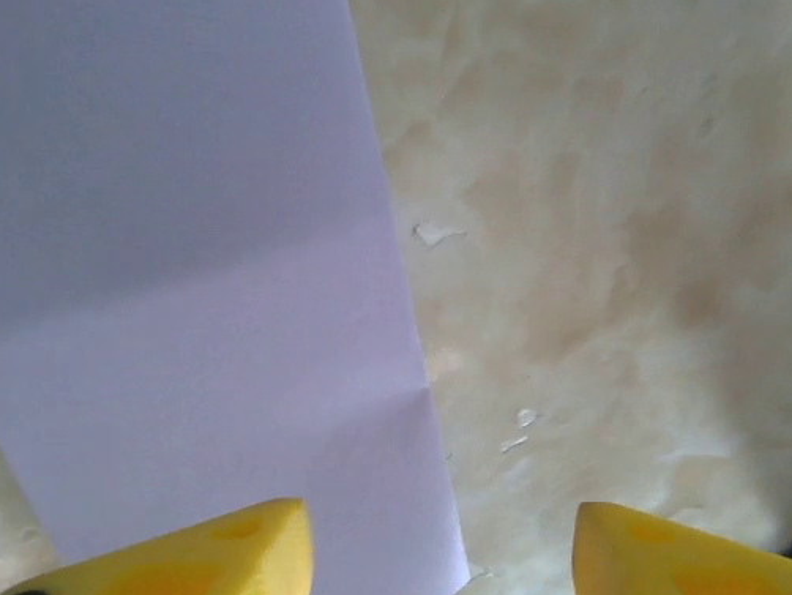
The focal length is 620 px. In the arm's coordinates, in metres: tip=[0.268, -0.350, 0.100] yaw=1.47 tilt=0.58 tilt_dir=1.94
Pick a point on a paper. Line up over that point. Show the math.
Paper: pixel (180, 330)
Spot straight below the gripper: (281, 377)
Gap right in the image: about -0.025 m
Gap up in the image: about 0.016 m
Image right, in the arm's axes = (cos(yaw), sin(yaw)) = (cos(1.47), sin(1.47)) = (0.101, 0.995)
Image up, in the arm's axes = (-sin(yaw), cos(yaw)) = (-0.995, 0.101)
Move = gap right * image right + gap up * image up = -0.025 * (0.101, 0.995) + 0.016 * (-0.995, 0.101) = (-0.018, -0.023) m
Target = tip + move = (0.268, -0.350) + (-0.018, -0.023) = (0.250, -0.373) m
Length of the move = sqrt((-0.018)^2 + (-0.023)^2) = 0.029 m
Lined up before the move (within 0.02 m)? 0.029 >= 0.02, so no
